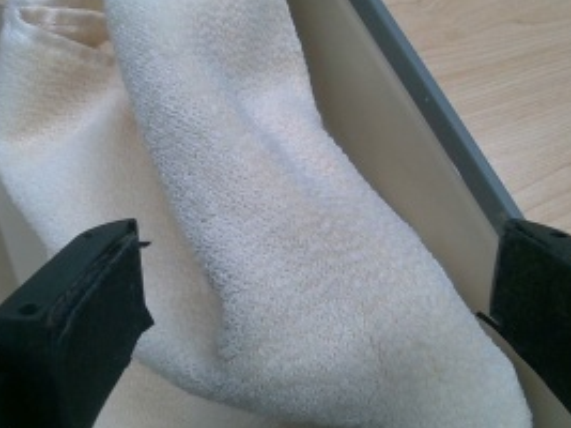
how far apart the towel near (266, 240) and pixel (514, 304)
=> The distance of the towel near (266, 240) from pixel (514, 304) is about 58mm.
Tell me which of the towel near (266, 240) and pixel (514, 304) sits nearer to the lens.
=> The towel near (266, 240) and pixel (514, 304) differ in depth, and the closer of them is pixel (514, 304).
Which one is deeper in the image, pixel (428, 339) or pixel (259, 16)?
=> For pixel (259, 16) versus pixel (428, 339), the deeper object is pixel (259, 16).
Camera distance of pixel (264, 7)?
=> The image puts pixel (264, 7) at a depth of 171mm.
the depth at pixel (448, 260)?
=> The camera is separated from pixel (448, 260) by 187mm.
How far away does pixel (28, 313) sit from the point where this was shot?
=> In this image, the depth of pixel (28, 313) is roughly 65mm.
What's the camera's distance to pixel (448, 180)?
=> In camera coordinates, pixel (448, 180) has a depth of 176mm.
